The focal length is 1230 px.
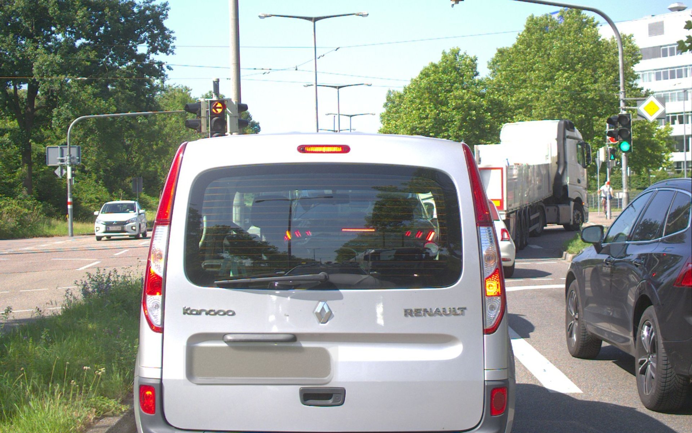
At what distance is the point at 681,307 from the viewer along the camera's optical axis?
8.00 m

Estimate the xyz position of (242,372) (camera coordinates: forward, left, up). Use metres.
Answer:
(5.52, 0.45, -0.71)

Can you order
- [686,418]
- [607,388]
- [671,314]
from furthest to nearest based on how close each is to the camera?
[607,388] → [671,314] → [686,418]

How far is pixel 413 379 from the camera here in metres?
5.33

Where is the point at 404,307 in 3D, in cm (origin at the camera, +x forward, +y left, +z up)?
(533, -26, -41)

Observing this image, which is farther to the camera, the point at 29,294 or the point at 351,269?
the point at 29,294

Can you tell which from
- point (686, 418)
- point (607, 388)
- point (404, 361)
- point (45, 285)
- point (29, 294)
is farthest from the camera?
point (45, 285)

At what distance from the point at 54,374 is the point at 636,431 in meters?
3.90

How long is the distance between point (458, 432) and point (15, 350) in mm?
5602

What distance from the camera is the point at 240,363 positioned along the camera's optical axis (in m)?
5.52

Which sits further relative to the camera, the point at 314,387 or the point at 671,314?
the point at 671,314

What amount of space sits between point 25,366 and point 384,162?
4.82 metres

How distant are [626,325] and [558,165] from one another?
32.2 metres

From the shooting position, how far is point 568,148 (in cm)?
4134

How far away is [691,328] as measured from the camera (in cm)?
780

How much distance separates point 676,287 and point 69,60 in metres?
63.7

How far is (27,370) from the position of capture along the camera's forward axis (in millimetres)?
8683

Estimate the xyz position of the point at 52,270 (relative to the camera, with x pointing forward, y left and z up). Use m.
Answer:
(28.08, 6.62, -1.31)

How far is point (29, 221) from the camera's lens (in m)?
57.1

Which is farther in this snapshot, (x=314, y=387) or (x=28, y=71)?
(x=28, y=71)

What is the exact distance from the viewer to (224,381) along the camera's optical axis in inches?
220

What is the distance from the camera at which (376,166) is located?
17.7 ft

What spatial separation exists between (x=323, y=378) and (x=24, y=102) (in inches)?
2790
